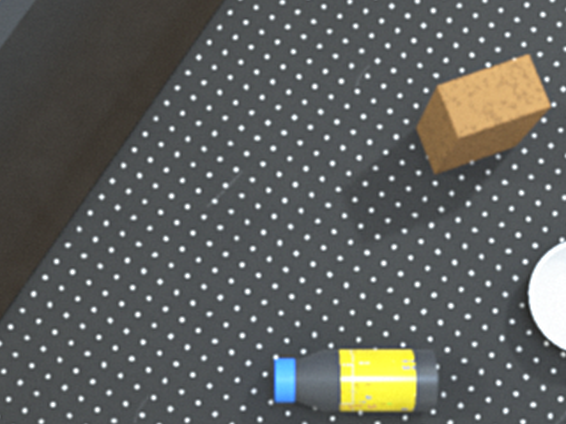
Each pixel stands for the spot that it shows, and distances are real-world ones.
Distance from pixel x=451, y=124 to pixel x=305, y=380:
198 millimetres
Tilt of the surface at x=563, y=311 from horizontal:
2°
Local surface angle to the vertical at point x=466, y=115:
90°
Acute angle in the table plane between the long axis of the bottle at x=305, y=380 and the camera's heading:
86°
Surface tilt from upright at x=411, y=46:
90°
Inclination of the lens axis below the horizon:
78°
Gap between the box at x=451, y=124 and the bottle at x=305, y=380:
132 millimetres
